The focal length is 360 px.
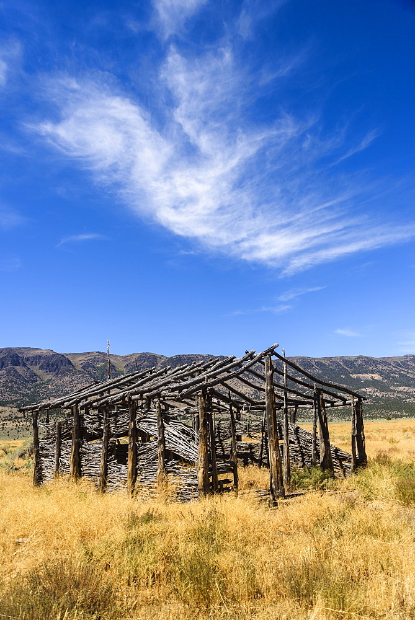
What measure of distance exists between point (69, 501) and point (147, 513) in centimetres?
318

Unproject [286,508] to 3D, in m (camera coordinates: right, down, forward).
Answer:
(2.15, 5.38, 9.77)

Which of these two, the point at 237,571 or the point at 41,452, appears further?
the point at 41,452

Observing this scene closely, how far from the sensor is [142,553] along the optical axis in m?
5.89

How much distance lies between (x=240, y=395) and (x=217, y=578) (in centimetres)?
1012

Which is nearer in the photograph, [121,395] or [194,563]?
[194,563]

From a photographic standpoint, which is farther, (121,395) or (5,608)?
(121,395)

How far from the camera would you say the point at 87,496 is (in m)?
11.2

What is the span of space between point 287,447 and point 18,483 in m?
11.7

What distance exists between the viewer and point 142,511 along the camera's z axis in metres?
8.67

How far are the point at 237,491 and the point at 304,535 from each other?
5.44 m

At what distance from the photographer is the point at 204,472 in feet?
36.2

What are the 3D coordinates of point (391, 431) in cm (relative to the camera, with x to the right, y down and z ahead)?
(1755, 1155, 3428)

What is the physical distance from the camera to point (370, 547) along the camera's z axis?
5.87 meters

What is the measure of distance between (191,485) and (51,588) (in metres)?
7.28

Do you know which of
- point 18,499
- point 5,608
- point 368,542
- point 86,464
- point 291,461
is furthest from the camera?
point 291,461

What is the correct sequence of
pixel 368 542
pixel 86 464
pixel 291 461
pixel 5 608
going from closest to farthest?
pixel 5 608 < pixel 368 542 < pixel 86 464 < pixel 291 461

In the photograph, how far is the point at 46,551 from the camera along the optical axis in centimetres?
651

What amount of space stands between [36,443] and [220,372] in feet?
30.9

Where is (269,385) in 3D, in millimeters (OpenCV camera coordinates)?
(2017, 2450, 11703)

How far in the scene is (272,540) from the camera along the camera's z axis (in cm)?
693

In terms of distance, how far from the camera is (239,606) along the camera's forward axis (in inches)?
185

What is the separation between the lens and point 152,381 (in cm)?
1411
